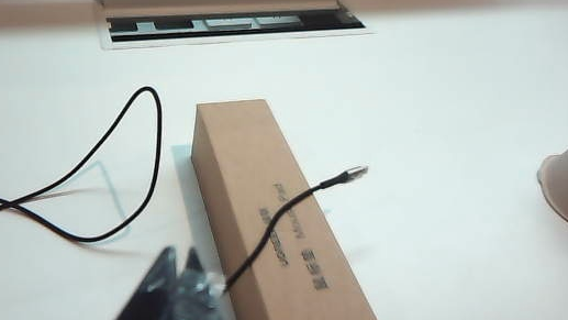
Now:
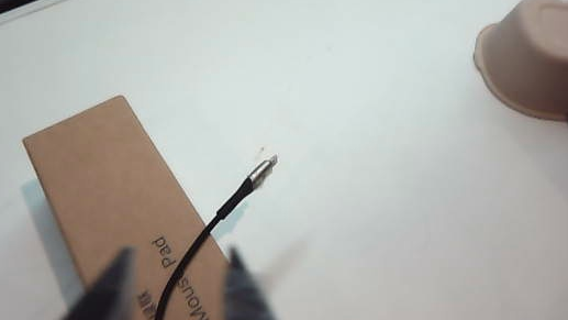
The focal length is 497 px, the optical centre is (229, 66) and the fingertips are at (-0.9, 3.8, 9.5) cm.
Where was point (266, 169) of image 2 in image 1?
[359, 172]
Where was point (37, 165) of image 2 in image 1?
[204, 120]
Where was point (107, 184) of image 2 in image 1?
[248, 144]
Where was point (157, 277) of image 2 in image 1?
[274, 203]
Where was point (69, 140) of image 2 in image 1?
[227, 113]
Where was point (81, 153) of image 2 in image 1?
[234, 123]
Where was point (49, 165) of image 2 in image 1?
[212, 123]
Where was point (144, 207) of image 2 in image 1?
[271, 164]
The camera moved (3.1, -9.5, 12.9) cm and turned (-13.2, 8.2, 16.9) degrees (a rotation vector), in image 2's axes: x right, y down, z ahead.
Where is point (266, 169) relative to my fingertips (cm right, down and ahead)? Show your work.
Match in image 1: (359, 172)
Lens distortion: small
Without the rotation = (359, 172) rotated by (13.2, -8.2, -16.9) degrees = (292, 26)
Parallax in y = 26 - 169 = -143 px
Pixels from centre = 26 - 66 = -40 px
Depth = (focal length · move down - pixels from centre · move ahead) / parallax = (497 · (-9.5) - (-40) · 12.9) / (-143) = (-4721.5 - (-516)) / (-143) = -4205.5 / (-143) = 29.4 cm
Right of the camera = (x - centre x) · depth / focal length = (266 - 229) · 29.4 / 497 = 2.2 cm
Down from the camera = (y - centre y) · depth / focal length = (169 - 66) · 29.4 / 497 = 6.1 cm
Offset = (right, down, depth) - fingertips = (2.2, 6.1, 29.4) - (-0.9, 3.8, 9.5) = (3.1, 2.3, 19.9) cm
Between the fingers? no
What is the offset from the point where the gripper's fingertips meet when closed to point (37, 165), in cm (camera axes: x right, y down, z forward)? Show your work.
Match in image 1: (204, 120)
Lens distortion: small
Without the rotation = (204, 120) rotated by (13.2, -8.2, -16.9) degrees = (133, 22)
Parallax in y = 22 - 165 = -143 px
Pixels from centre = 22 - 66 = -44 px
Depth = (focal length · move down - pixels from centre · move ahead) / parallax = (497 · (-9.5) - (-44) · 12.9) / (-143) = (-4721.5 - (-567.6)) / (-143) = -4153.9 / (-143) = 29.0 cm
Right of the camera = (x - centre x) · depth / focal length = (37 - 229) · 29.0 / 497 = -11.2 cm
Down from the camera = (y - centre y) · depth / focal length = (165 - 66) · 29.0 / 497 = 5.8 cm
Offset = (right, down, depth) - fingertips = (-11.2, 5.8, 29.0) - (-0.9, 3.8, 9.5) = (-10.3, 2.0, 19.5) cm
Between the fingers? no
